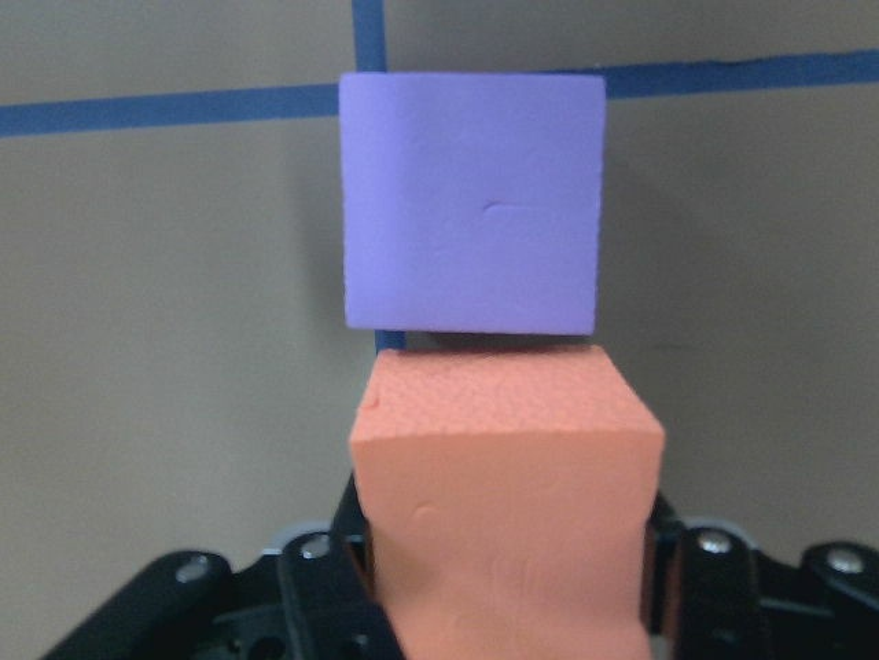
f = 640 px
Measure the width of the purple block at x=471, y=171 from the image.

5.8 centimeters

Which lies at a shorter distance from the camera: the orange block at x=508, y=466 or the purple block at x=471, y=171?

the orange block

